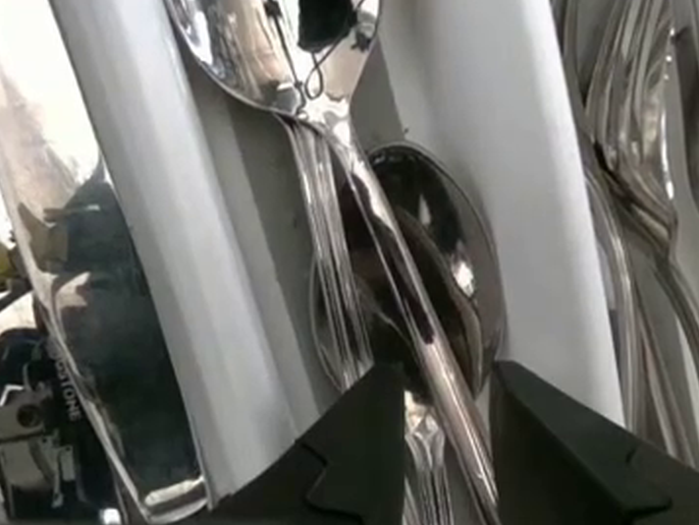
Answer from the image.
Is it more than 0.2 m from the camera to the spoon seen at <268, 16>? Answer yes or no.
no
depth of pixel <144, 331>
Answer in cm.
11.3 cm
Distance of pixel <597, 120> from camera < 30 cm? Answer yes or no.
yes
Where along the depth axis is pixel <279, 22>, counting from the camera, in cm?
10.6 cm
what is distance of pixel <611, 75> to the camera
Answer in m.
0.131 m
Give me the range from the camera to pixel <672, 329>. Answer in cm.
13.9 cm
